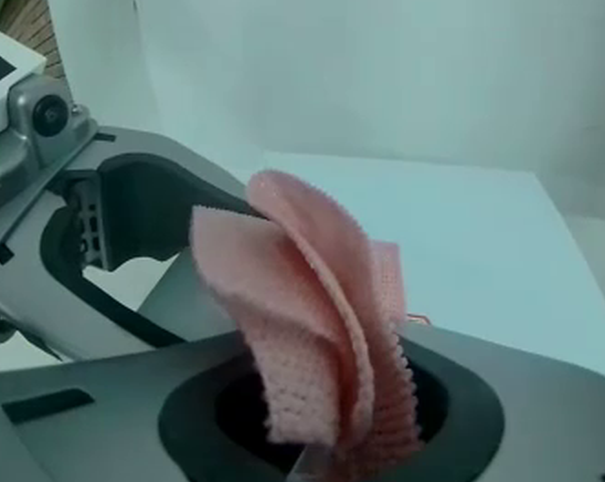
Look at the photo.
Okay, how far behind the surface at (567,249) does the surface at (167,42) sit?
288 millimeters

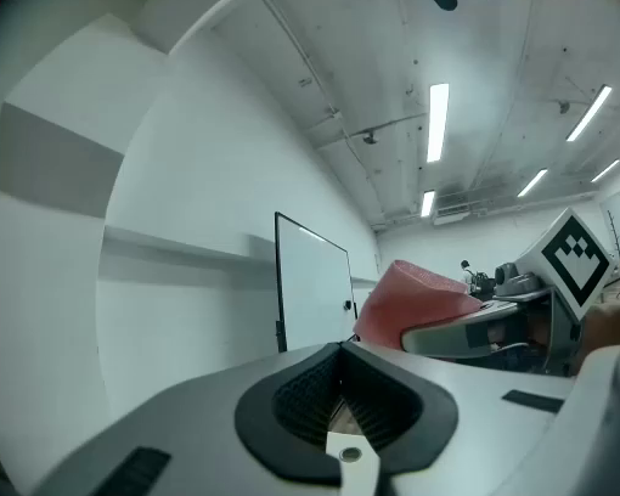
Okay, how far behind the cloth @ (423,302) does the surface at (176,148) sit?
530 millimeters

